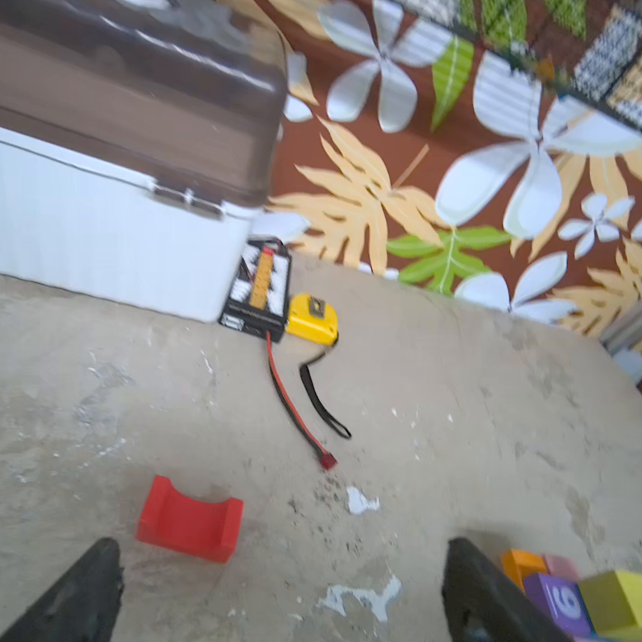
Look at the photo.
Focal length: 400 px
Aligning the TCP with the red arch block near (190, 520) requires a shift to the left.
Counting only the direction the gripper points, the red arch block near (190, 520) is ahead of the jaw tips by 12 centimeters.
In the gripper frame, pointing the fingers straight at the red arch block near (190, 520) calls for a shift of 6 centimeters left and 13 centimeters down.
